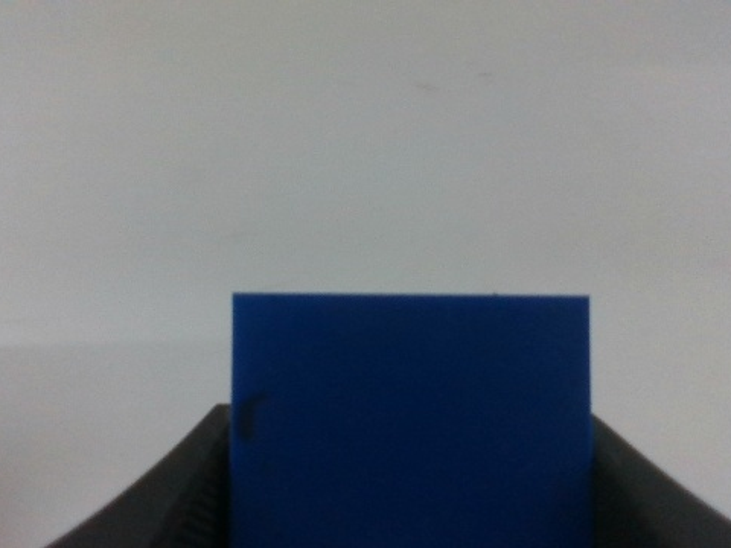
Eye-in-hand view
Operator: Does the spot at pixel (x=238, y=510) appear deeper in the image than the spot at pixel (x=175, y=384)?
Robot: no
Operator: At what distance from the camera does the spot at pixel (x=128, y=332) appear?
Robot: about 13.4 inches
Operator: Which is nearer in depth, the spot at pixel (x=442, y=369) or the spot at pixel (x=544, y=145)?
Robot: the spot at pixel (x=442, y=369)
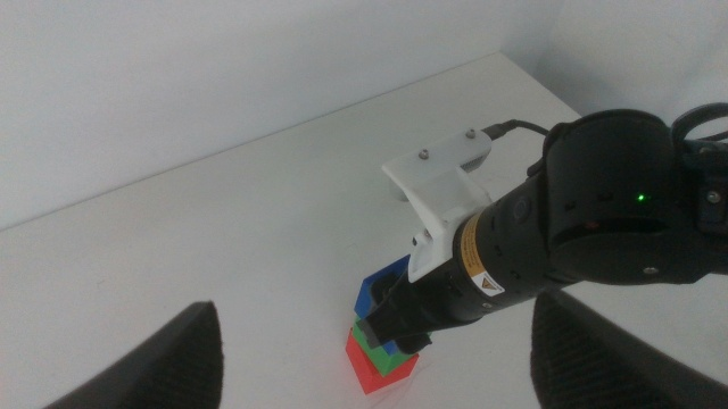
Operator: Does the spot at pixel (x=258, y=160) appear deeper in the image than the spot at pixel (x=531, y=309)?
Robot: yes
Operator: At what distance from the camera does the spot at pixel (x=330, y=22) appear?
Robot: about 25.0 inches
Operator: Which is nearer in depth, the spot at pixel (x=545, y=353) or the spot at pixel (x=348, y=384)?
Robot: the spot at pixel (x=545, y=353)
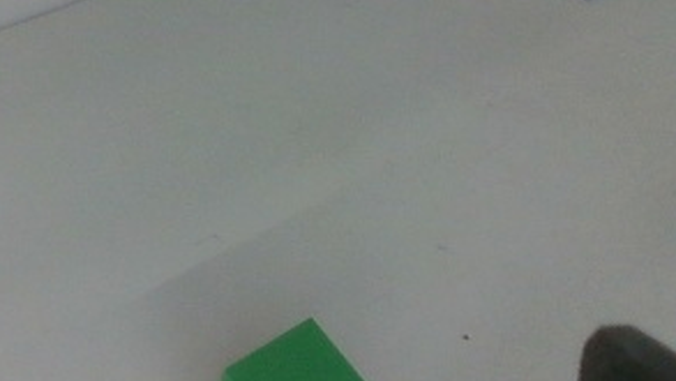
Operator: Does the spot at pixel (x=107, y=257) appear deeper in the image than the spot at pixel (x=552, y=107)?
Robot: no
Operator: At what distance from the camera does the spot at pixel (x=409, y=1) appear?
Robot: about 31.0 inches
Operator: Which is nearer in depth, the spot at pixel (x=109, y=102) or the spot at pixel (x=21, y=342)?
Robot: the spot at pixel (x=21, y=342)
